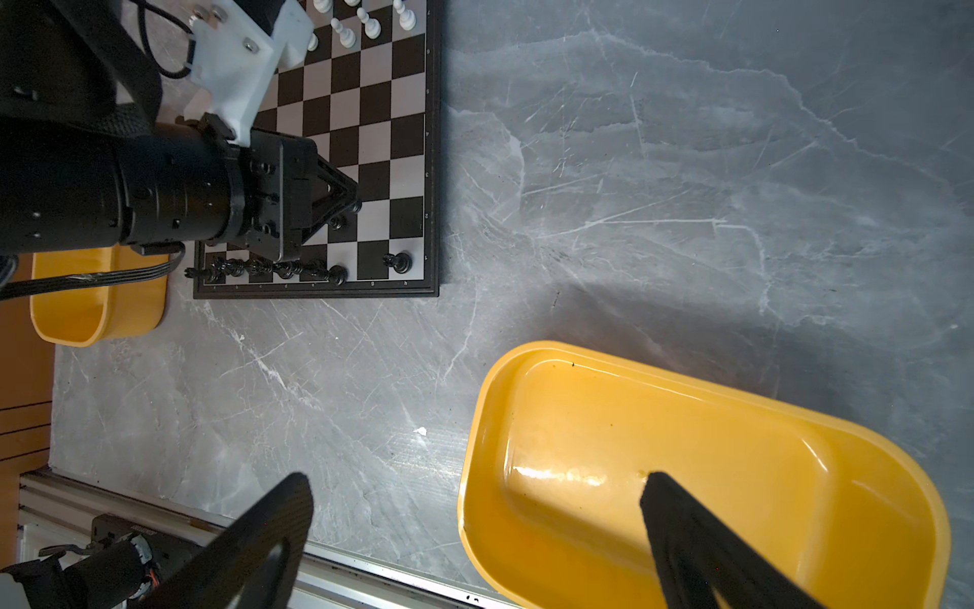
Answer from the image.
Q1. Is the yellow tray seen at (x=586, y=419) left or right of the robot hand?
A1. I'm going with right.

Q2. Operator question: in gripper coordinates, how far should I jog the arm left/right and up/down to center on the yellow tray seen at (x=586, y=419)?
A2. It's 9.2 centimetres to the right and 12.0 centimetres down.

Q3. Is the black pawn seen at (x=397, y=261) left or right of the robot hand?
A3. I'm going with left.

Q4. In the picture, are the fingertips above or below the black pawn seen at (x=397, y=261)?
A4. The fingertips appear below the black pawn seen at (x=397, y=261) in the picture.

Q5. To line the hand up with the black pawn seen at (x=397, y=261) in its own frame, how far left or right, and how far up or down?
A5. The in-plane displacement from the gripper axis to the black pawn seen at (x=397, y=261) amounts to 6.6 centimetres to the left and 2.3 centimetres down.

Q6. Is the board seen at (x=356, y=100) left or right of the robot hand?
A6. I'm going with left.

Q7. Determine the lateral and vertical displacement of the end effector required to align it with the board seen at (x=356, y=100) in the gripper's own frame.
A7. To line the gripper up with the board seen at (x=356, y=100) in its own frame, it should move 11.4 centimetres to the left and 9.7 centimetres up.

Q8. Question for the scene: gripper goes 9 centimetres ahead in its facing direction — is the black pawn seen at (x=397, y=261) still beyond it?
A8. yes

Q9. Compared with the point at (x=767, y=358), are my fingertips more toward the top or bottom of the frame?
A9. The fingertips are closer to the bottom edge than the point at (x=767, y=358).

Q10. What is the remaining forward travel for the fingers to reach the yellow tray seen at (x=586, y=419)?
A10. Close to 14.0 centimetres.

